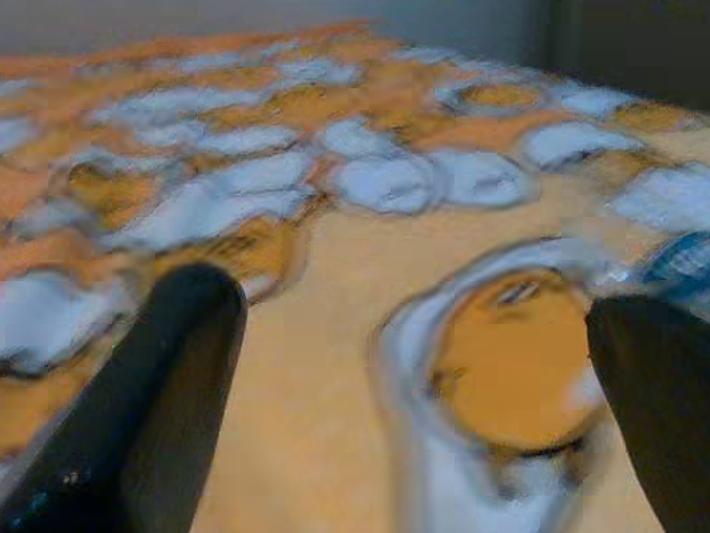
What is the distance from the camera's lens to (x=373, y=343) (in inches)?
12.92

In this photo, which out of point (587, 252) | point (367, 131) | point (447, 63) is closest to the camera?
point (587, 252)

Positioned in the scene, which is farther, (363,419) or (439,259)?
(439,259)

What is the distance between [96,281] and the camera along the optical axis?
37.6cm

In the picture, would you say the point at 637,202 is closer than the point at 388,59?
Yes

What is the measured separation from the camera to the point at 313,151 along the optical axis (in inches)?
23.35

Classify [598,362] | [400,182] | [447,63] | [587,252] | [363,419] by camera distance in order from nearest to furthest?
[598,362] → [363,419] → [587,252] → [400,182] → [447,63]

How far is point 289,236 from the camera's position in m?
0.44

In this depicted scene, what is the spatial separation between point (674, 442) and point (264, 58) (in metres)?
1.01

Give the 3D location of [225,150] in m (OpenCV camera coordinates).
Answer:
(-0.145, -0.129, 0.610)

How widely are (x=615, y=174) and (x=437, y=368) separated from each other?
1.018 feet

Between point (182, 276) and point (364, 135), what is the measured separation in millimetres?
557

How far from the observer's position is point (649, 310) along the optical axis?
86 mm

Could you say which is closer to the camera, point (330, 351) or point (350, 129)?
point (330, 351)

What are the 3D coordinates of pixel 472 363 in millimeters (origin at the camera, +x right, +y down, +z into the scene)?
(67, 55, 308)

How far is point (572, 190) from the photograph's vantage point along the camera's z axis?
1.569 ft

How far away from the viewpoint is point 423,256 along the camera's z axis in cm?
40.5

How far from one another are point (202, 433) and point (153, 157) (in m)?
0.57

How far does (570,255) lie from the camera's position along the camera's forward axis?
39.0 cm

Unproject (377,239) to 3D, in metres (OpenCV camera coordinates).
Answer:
(0.018, -0.022, 0.431)

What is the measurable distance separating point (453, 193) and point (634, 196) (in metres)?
0.16

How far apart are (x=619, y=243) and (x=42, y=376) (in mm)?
391

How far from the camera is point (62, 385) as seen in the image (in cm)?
28.8
